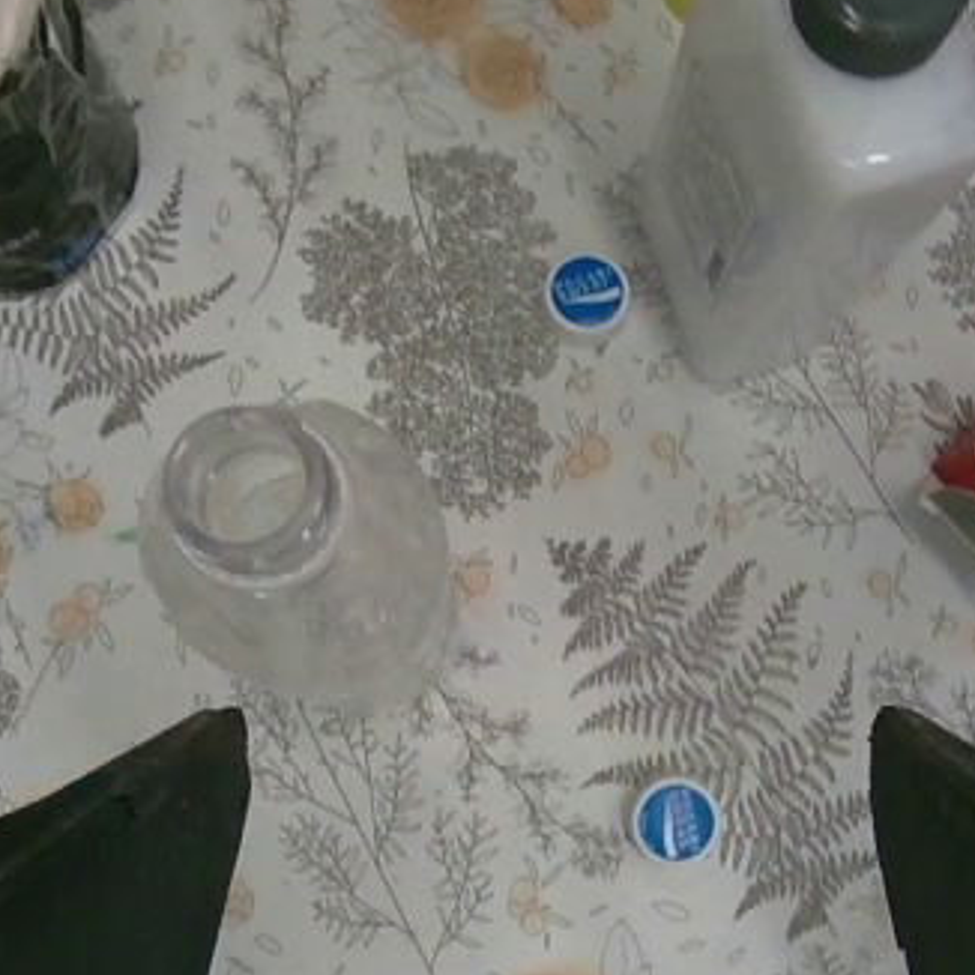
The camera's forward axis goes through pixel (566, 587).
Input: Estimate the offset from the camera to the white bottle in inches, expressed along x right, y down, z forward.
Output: 2.3, -4.0, 9.9
